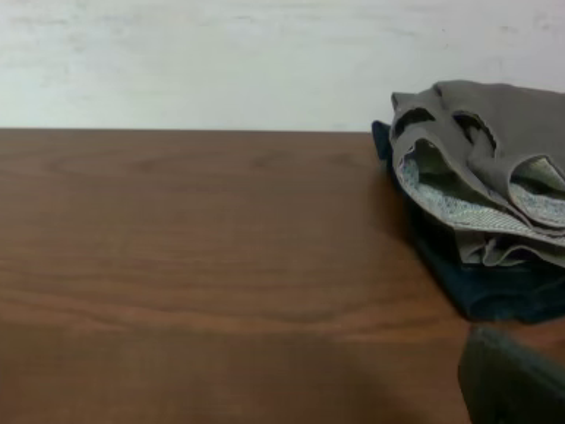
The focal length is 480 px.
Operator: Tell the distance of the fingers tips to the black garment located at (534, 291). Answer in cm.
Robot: 30.9 cm
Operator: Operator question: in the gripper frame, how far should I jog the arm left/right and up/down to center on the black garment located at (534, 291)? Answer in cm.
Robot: right: 21.0 cm; down: 12.1 cm
